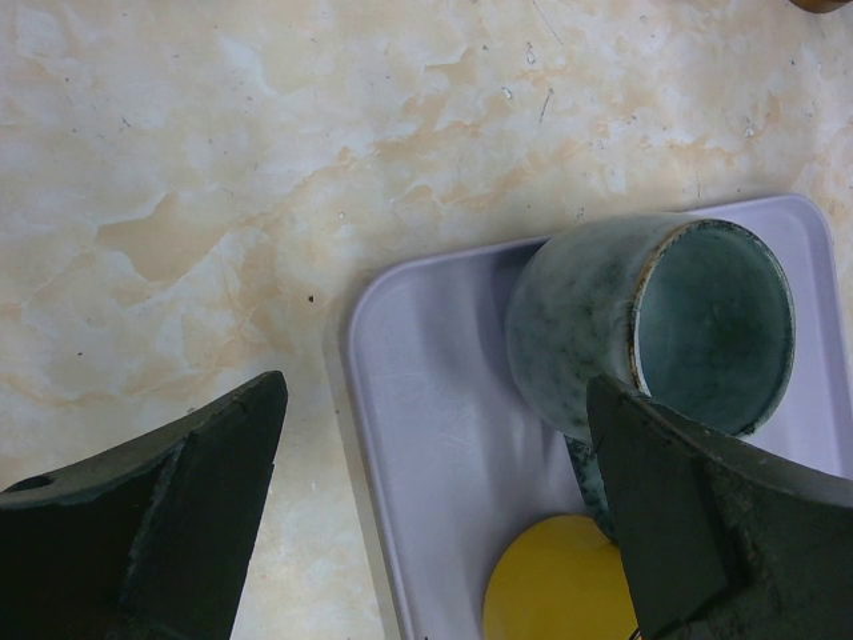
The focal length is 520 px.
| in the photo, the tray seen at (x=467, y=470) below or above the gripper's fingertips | below |
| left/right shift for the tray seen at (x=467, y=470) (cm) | 1.4 right |
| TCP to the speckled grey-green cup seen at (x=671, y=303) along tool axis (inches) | 3.0 |
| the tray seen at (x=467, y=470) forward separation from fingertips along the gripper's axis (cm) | 1.9 |
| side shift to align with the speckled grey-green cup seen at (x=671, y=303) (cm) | 10.5 right |
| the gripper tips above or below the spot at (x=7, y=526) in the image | above |
